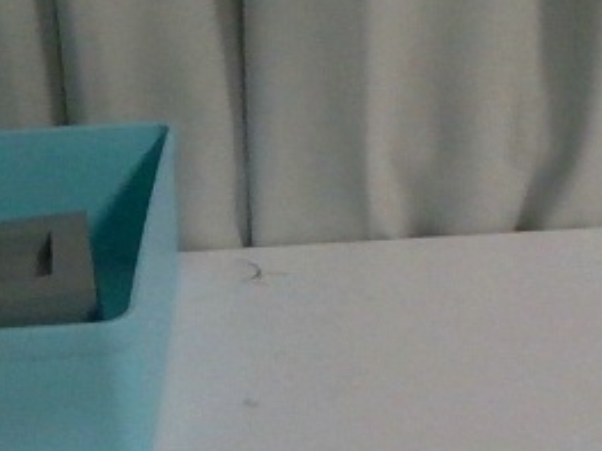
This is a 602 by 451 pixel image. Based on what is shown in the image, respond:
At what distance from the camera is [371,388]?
1.632 feet

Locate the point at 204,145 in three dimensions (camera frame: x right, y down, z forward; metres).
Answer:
(-0.063, -0.052, 0.610)

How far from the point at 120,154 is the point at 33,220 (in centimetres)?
9.5

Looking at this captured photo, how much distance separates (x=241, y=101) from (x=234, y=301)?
0.131 m

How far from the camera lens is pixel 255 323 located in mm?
555

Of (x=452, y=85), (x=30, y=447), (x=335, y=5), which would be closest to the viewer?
(x=30, y=447)

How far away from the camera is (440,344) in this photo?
0.531 metres

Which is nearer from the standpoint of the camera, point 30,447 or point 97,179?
point 30,447

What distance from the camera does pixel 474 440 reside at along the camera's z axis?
456mm

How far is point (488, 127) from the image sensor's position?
60.8cm

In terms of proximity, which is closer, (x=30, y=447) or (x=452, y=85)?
(x=30, y=447)

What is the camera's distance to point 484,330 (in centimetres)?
54.1

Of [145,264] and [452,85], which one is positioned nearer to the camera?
[145,264]

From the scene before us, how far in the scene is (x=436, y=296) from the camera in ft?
1.891

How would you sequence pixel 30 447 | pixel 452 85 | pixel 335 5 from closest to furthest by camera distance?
pixel 30 447
pixel 335 5
pixel 452 85

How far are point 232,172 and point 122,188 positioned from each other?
7.6 cm

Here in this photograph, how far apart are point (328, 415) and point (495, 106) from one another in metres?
0.245

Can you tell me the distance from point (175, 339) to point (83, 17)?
0.655 ft

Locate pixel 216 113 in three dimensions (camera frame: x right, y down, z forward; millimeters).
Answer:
(-55, -72, 601)

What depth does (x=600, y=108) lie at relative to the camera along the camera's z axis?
0.599m

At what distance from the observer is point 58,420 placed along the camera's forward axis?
403 mm

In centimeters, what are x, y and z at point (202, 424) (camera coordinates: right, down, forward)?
(-5.2, 10.5, 47.6)

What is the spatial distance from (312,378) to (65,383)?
6.30 inches
